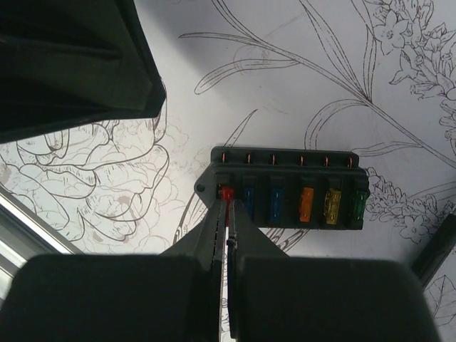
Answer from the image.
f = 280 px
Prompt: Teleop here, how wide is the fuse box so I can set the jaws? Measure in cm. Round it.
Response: 5 centimetres.

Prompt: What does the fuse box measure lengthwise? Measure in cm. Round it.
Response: 10 centimetres.

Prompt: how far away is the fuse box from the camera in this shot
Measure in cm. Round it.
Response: 16 centimetres.

